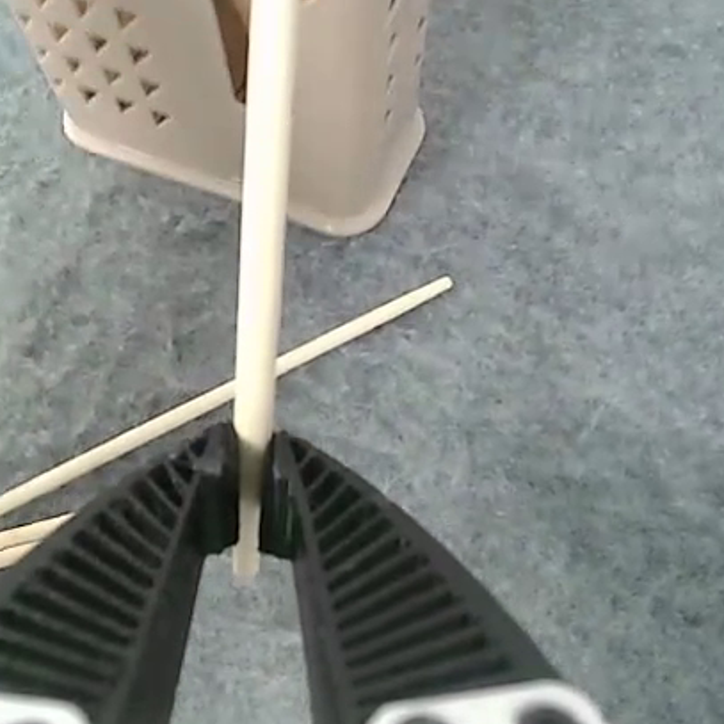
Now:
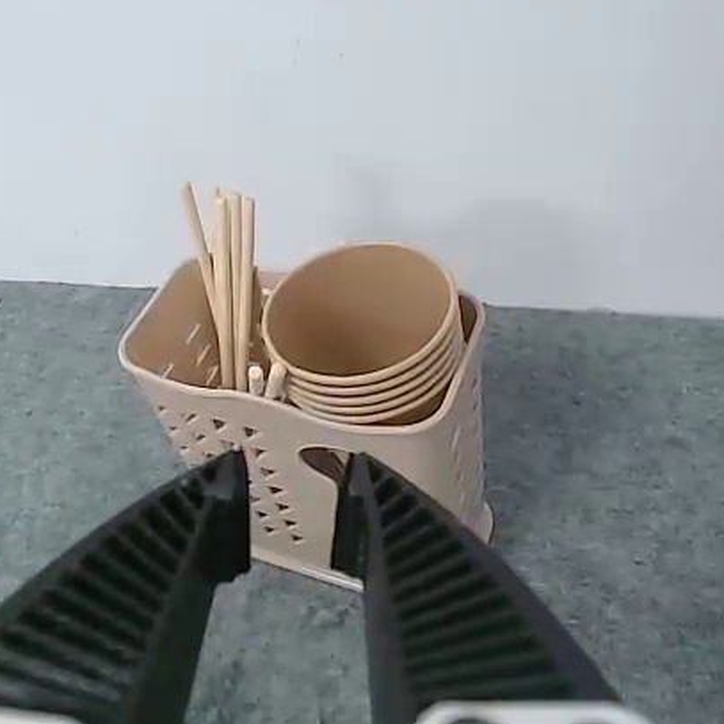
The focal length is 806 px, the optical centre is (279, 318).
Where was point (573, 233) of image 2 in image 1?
out of view
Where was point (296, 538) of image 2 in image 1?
[159, 117]
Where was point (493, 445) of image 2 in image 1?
[437, 41]
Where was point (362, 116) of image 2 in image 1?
out of view
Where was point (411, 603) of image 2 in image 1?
on the gripper
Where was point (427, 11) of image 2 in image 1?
out of view
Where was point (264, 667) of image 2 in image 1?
[105, 283]
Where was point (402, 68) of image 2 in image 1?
out of view
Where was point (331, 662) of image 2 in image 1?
[193, 281]
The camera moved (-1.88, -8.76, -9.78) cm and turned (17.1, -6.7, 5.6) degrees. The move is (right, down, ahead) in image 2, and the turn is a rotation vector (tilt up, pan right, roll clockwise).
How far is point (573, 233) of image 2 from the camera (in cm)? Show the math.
In image 1: out of view, so can't triangulate
Depth by eye ≈ 49.2 cm
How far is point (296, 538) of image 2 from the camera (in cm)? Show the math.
In image 1: (159, 117)
Lens distortion: small
Corrected for the turn = (159, 117) rotated by (-17.1, 6.7, -5.6) degrees = (250, 370)
Shift in y = 370 - 538 = -168 px
Pixels from centre = 370 - 318 = 52 px
Depth = (focal length * move down - pixels from centre * move ahead) / shift = (806 * (-8.76) - 52 * (-9.78)) / (-168) = (-7060.56 - (-508.56)) / (-168) = -6552 / (-168) = 39.0 cm
